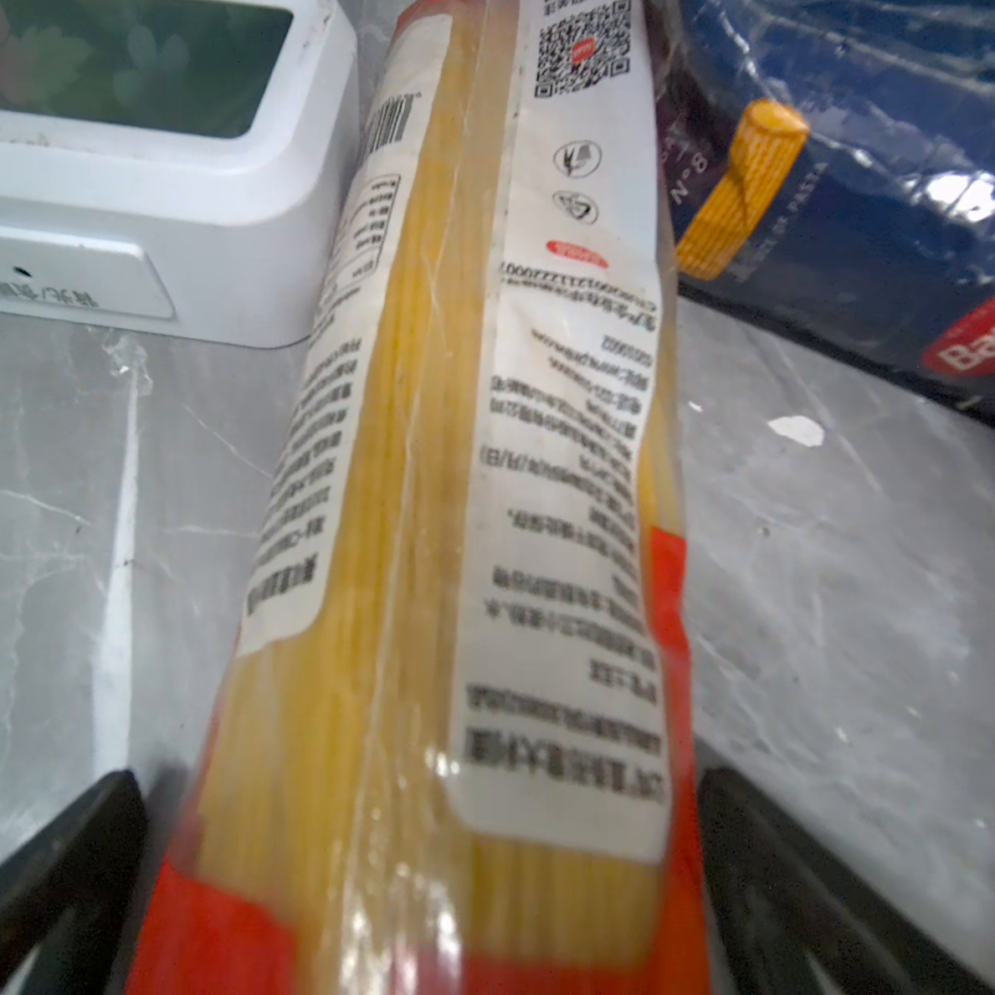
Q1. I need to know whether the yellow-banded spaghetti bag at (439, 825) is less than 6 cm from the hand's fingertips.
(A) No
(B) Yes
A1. (B) Yes

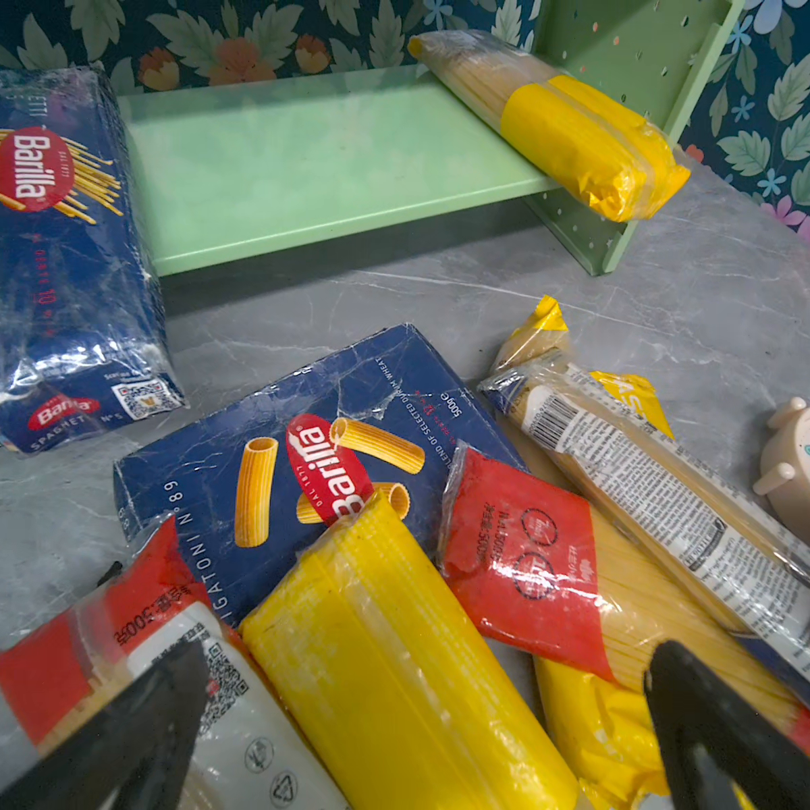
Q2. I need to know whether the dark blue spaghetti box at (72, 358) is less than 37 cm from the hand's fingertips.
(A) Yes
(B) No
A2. (A) Yes

